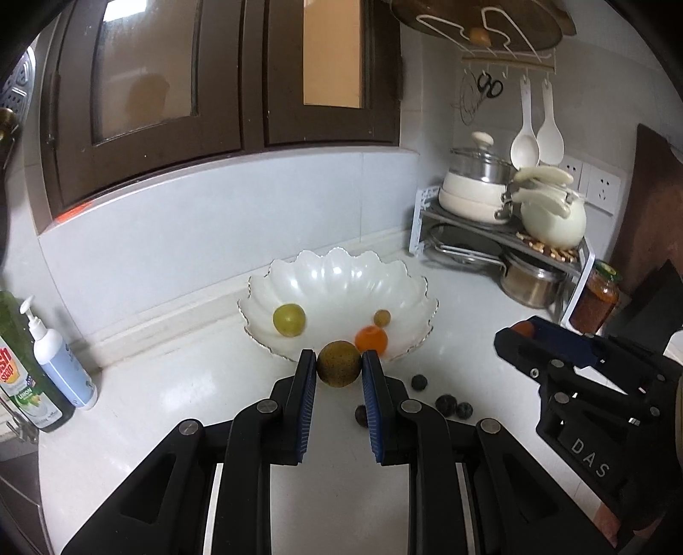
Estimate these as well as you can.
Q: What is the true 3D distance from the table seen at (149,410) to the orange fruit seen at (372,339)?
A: 32.8 centimetres
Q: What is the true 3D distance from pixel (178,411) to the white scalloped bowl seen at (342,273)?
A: 36.1 centimetres
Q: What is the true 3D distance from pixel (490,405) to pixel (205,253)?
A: 47.5 centimetres
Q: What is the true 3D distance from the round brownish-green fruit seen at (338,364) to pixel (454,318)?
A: 38.0 centimetres
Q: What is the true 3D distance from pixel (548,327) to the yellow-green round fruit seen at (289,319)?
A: 31.4 centimetres
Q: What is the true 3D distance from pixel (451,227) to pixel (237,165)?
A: 56.8 centimetres
